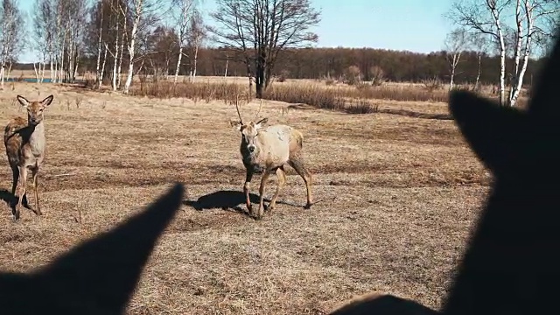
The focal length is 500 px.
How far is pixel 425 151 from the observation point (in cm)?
1519

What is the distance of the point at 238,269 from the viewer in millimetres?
6109

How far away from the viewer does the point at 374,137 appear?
17766 millimetres

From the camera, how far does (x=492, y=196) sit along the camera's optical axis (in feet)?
2.04

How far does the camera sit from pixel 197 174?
11.4 metres

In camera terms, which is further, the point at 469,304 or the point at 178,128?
the point at 178,128

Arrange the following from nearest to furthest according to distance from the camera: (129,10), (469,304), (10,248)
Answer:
1. (469,304)
2. (10,248)
3. (129,10)

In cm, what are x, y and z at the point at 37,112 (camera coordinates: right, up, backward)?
(-400, 74, -829)

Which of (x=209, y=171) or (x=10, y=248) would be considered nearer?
(x=10, y=248)

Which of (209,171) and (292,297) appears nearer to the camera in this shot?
(292,297)

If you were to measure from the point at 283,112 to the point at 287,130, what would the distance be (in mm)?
15722

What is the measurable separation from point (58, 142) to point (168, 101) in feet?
46.9

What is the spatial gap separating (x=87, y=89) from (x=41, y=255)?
3124 centimetres

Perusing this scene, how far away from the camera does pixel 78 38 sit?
51.3 meters

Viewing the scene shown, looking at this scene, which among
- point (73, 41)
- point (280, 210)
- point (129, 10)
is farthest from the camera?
point (73, 41)

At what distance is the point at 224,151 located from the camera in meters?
14.3

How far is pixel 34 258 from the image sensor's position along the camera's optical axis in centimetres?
623

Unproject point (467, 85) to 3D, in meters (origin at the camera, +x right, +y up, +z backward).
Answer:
(0.38, 0.15, -1.03)

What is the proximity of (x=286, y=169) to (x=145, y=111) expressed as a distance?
41.2ft

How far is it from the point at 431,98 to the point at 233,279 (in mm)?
35719

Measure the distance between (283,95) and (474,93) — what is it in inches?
1314

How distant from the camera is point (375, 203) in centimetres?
946

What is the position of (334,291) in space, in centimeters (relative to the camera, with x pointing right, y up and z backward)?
(60, -148, -553)
